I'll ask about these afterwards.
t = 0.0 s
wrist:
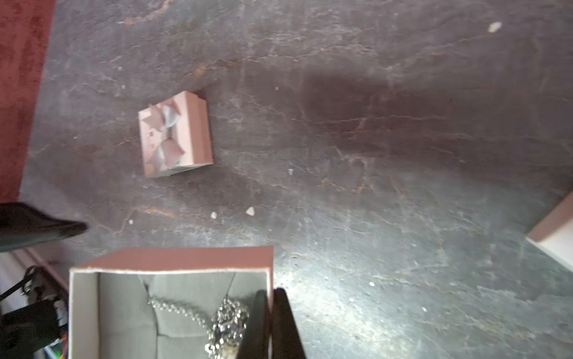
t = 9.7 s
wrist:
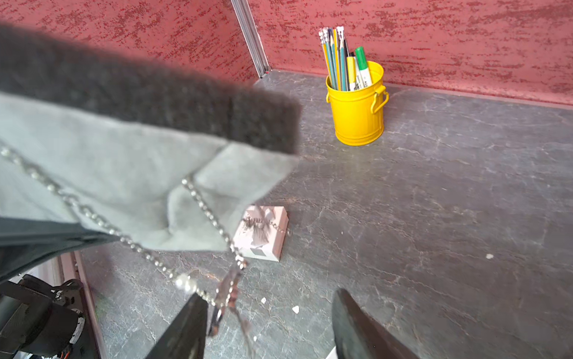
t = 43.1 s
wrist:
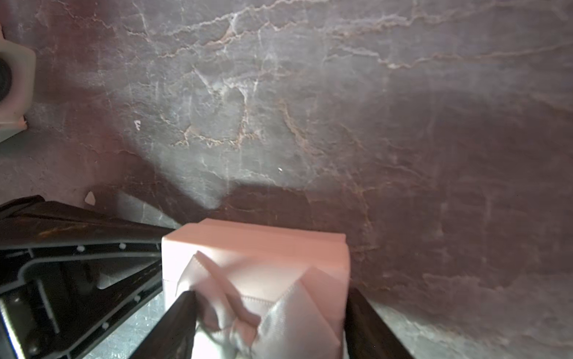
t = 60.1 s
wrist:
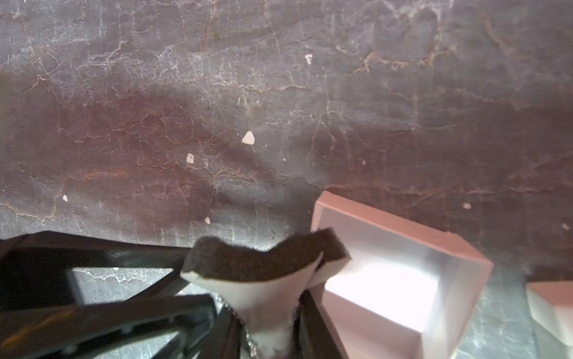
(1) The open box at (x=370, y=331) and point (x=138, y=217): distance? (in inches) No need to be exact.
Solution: about 7 inches
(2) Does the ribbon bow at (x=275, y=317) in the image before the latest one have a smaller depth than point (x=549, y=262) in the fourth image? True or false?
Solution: true
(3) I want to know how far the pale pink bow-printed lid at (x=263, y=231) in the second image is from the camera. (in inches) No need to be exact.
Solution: about 15 inches
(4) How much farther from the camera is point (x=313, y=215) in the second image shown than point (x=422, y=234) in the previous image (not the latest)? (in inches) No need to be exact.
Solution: 12 inches
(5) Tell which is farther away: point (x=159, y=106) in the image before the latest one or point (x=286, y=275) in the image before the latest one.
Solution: point (x=159, y=106) in the image before the latest one
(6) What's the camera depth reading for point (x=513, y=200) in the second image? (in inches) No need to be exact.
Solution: about 14 inches
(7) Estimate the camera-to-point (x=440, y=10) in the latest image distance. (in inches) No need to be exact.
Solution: about 5 inches
